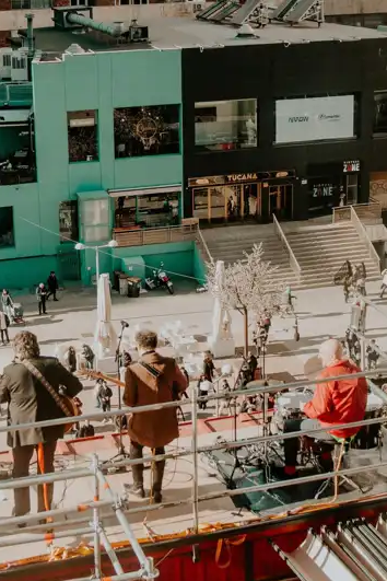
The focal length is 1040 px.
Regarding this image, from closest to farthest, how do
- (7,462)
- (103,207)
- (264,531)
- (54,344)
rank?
(264,531), (7,462), (54,344), (103,207)

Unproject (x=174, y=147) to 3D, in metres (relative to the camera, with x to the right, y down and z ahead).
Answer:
(-0.61, -4.62, 33.23)

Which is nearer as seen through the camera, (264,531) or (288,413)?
(264,531)

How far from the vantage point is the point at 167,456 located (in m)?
8.04

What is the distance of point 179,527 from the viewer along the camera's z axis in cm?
917

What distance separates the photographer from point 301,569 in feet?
26.5

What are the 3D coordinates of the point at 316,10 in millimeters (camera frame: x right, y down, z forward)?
(4548, -10326, 37819)

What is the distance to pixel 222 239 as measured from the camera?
33.3m

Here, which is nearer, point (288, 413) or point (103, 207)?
point (288, 413)

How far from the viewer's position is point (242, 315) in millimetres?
28184

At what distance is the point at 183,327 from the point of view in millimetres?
26941

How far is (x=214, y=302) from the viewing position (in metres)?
26.3

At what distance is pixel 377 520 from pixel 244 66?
26502mm

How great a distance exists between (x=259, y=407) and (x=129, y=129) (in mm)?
17561

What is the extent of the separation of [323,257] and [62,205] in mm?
8476

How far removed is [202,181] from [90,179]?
3767 mm

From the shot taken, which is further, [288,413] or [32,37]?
[32,37]

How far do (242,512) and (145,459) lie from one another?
6.74 feet

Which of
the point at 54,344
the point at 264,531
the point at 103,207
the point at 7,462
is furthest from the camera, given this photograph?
the point at 103,207

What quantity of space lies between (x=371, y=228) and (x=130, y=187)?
8216mm

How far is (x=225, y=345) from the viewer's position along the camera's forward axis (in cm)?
2585

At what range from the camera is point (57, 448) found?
12012 mm

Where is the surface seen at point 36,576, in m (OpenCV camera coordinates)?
(-1.22, 2.20, 8.20)
